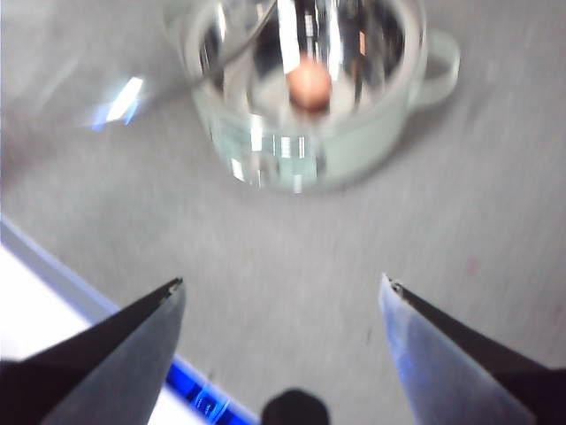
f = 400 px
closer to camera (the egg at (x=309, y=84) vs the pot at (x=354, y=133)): the pot
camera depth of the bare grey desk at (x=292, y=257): 43.7 cm
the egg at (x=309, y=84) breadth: 5.2 cm
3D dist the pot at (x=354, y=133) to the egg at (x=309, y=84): 14.0 cm
